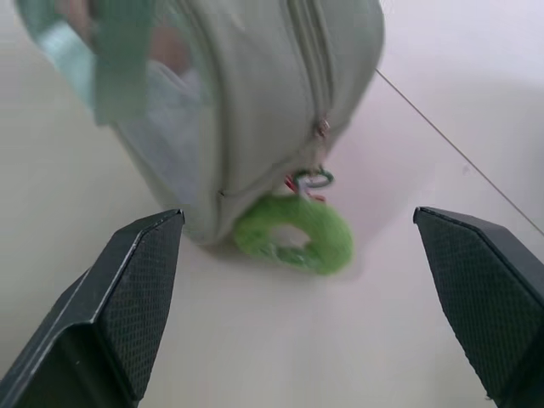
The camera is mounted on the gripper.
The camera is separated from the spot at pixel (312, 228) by 18.8 centimeters.
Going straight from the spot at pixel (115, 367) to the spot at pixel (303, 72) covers 11.0 centimeters.
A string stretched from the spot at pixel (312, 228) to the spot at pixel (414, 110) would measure 18.7 centimeters.
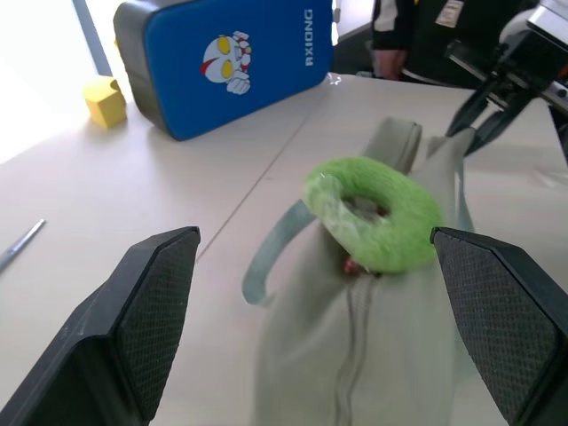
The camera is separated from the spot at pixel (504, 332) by 6.9 centimeters.
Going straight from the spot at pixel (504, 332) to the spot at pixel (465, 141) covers 20.0 centimeters.
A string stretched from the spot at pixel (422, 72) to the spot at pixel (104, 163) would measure 70.5 centimeters.
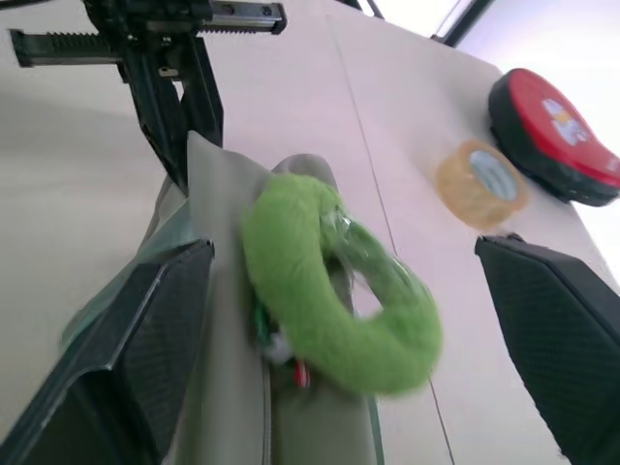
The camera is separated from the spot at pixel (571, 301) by 6.5 centimeters.
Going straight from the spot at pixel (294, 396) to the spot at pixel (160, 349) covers 5.6 centimeters.
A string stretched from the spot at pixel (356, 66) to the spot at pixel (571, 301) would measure 51.6 centimeters.
